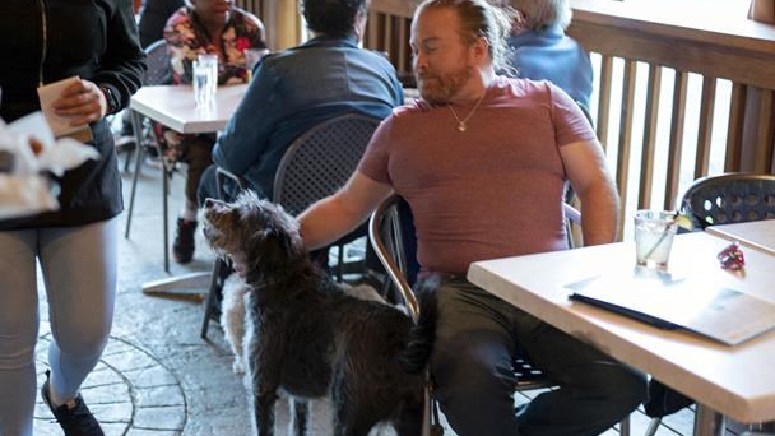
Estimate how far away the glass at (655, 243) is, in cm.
260.4
